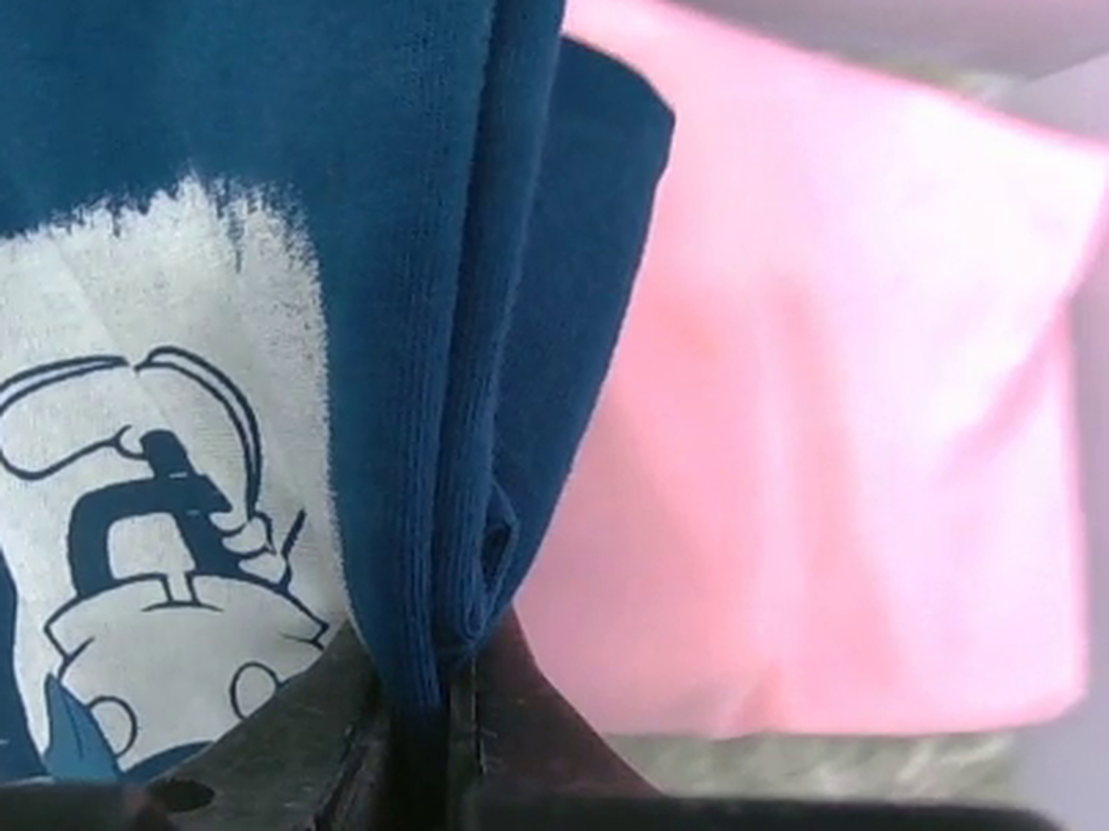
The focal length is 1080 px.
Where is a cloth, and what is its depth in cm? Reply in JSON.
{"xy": [819, 536], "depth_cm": 28.7}
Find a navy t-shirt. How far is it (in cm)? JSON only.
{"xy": [111, 215], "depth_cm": 14.5}
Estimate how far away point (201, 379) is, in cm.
14.4
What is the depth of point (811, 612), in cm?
28.6
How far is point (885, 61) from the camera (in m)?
0.32
